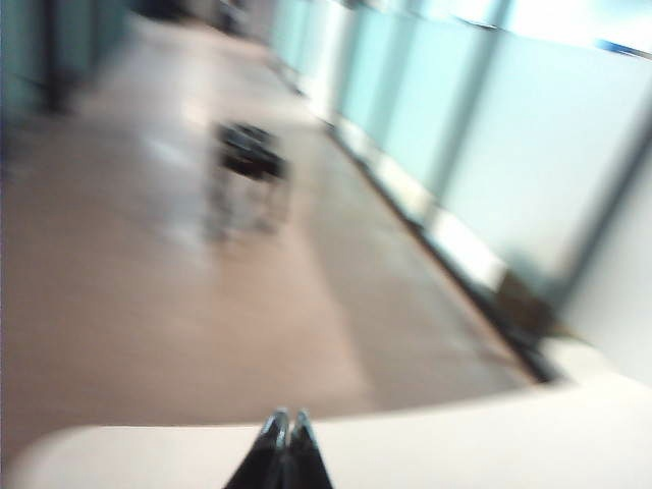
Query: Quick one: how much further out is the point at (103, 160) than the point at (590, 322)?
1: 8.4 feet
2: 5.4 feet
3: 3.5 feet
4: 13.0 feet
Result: 3: 3.5 feet
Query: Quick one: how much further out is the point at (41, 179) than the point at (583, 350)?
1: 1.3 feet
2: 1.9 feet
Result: 2: 1.9 feet
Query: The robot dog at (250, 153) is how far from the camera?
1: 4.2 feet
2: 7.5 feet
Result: 2: 7.5 feet
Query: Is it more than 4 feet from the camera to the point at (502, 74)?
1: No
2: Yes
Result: 2: Yes
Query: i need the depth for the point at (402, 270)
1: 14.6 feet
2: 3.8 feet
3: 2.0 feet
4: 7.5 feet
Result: 4: 7.5 feet
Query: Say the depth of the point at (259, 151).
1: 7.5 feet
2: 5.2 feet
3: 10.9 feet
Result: 1: 7.5 feet
